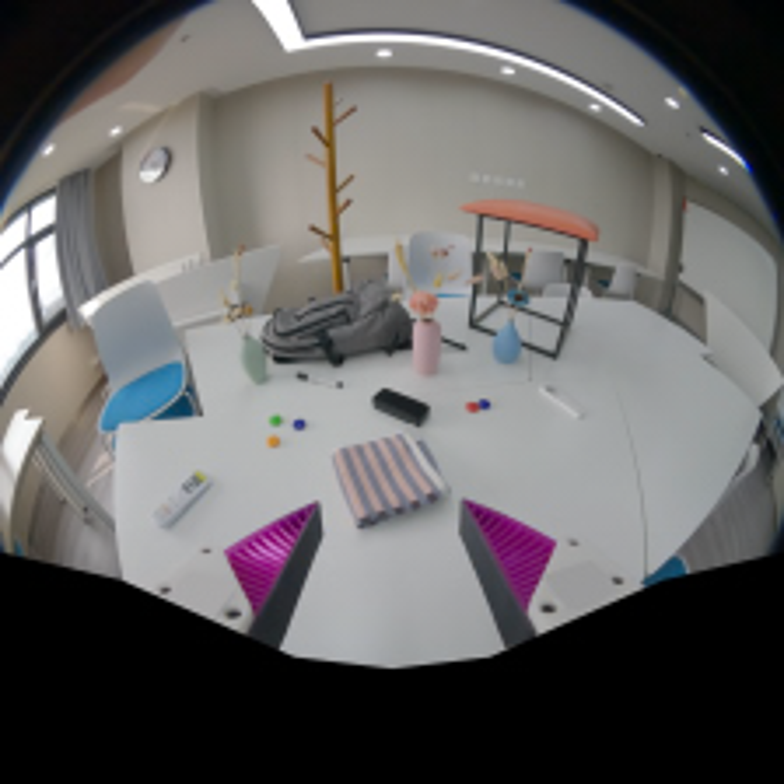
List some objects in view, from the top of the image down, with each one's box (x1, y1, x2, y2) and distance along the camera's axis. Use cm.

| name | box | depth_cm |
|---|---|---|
| wooden coat rack | [304, 84, 357, 294] | 114.0 |
| blue and white chair | [522, 248, 564, 294] | 223.2 |
| blue and white chair | [598, 266, 637, 301] | 248.6 |
| gray backpack | [262, 280, 413, 364] | 87.2 |
| pink vase | [413, 318, 441, 374] | 76.1 |
| blue vase | [494, 318, 522, 364] | 84.2 |
| green vase | [242, 336, 266, 385] | 77.1 |
| white remote control | [539, 385, 584, 420] | 71.9 |
| striped folded cloth | [332, 434, 448, 528] | 54.1 |
| white remote control | [154, 472, 210, 528] | 51.7 |

